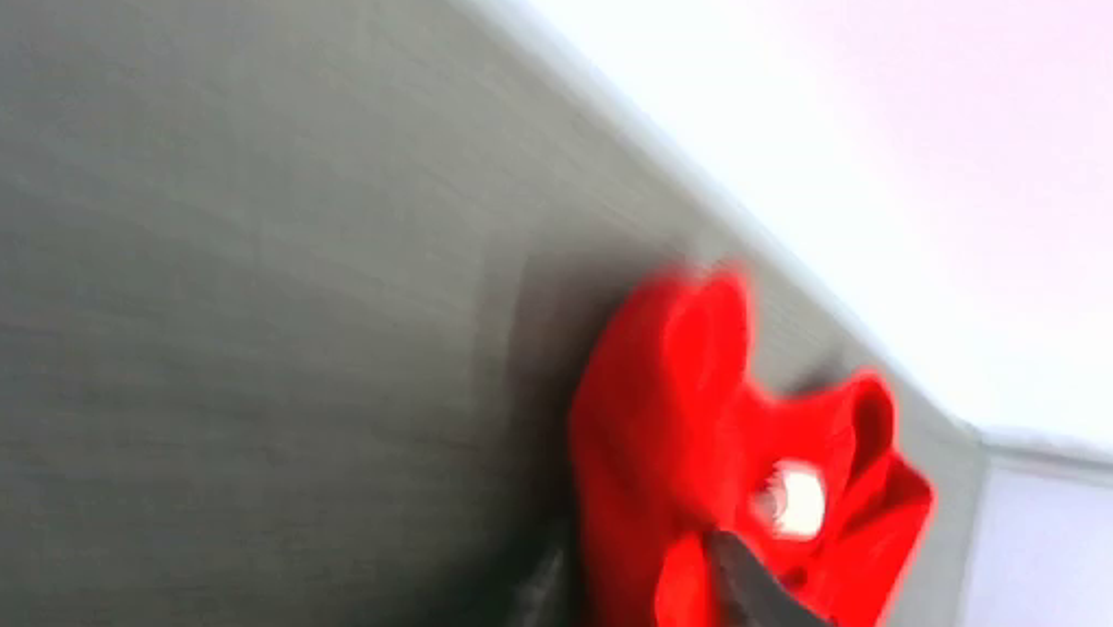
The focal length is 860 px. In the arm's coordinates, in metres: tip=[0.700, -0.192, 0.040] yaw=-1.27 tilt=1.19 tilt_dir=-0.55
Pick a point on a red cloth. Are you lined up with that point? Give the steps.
Red cloth: pixel (660, 448)
Going straight down, the gripper lands at: (575, 524)
Offset right in the picture ~ -0.007 m, after correcting for the viewing angle (in raw pixels, the point is right of the landing spot)
Offset up in the picture ~ 0.018 m
Picture right, in the arm's axes = (cos(yaw), sin(yaw)) = (cos(-1.27), sin(-1.27)) = (0.296, -0.955)
Picture up, in the arm's axes = (-sin(yaw), cos(yaw)) = (0.955, 0.296)
Move = offset right * picture right + offset up * picture up = -0.007 * (0.296, -0.955) + 0.018 * (0.955, 0.296) = (0.015, 0.012) m
Goal = tip + move = (0.700, -0.192) + (0.015, 0.012) = (0.715, -0.180) m
Distance to move = sqrt(0.015**2 + 0.012**2) = 0.019 m
Lined up (within 0.02 m)? 0.019 < 0.02, so yes
